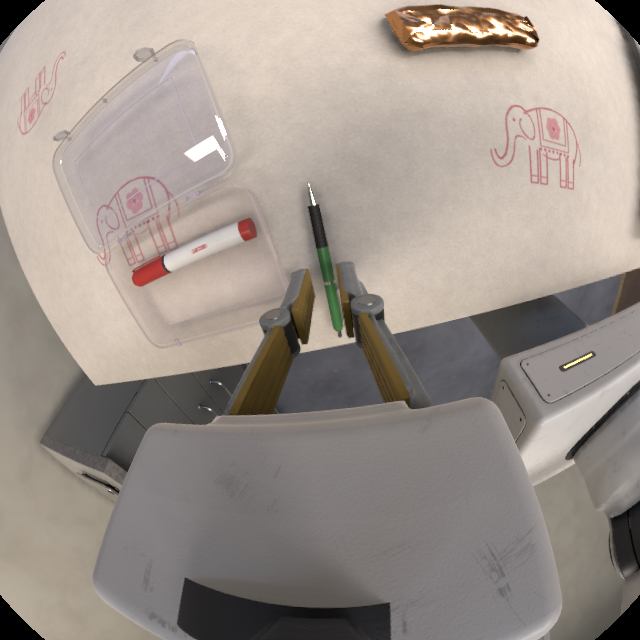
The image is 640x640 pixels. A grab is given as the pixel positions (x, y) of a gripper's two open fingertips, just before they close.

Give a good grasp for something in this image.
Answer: [[180, 232], [198, 271]]

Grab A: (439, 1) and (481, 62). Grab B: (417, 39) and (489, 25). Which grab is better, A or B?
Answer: A

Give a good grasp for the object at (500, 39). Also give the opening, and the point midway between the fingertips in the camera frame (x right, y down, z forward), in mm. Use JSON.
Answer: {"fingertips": [[450, 3], [484, 60]], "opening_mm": 62, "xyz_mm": [117, -229, 77]}

